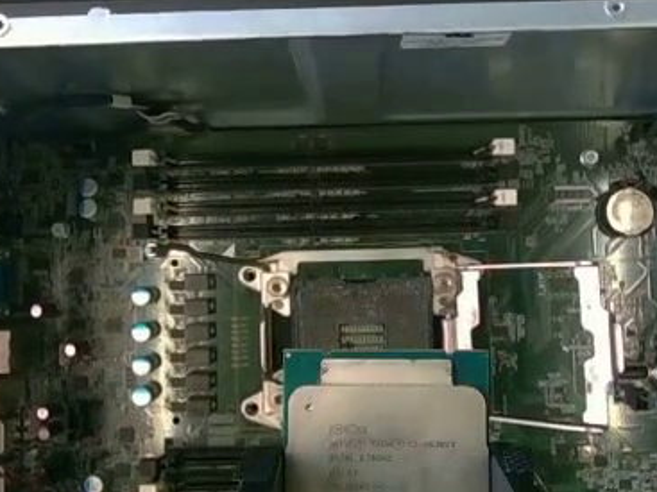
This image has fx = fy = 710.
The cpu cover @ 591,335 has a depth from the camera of 27.5 centimeters.
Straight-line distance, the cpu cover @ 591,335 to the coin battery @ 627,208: 5.8 centimeters.
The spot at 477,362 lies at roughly 16.1 centimeters from the camera.
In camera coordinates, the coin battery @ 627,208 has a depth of 29.3 centimeters.
